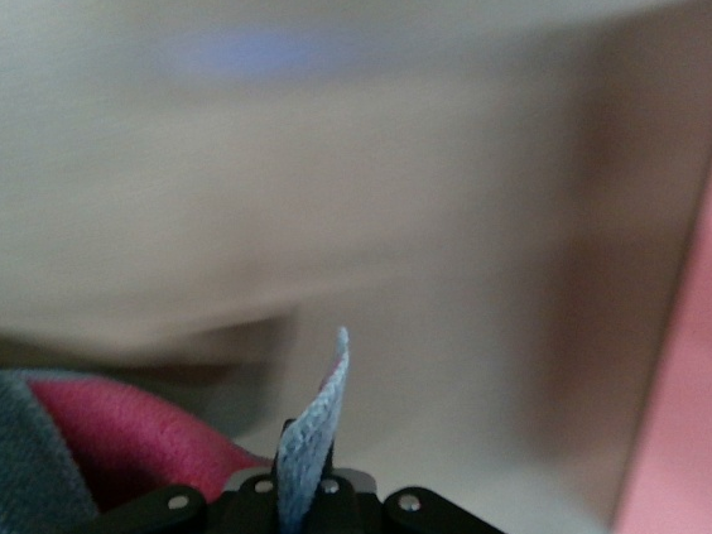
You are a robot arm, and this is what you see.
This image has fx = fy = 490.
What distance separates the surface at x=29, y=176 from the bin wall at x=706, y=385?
23.6 centimetres.
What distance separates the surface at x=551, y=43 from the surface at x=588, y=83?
1.9 centimetres.
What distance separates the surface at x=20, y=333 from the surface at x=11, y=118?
6.7 centimetres.
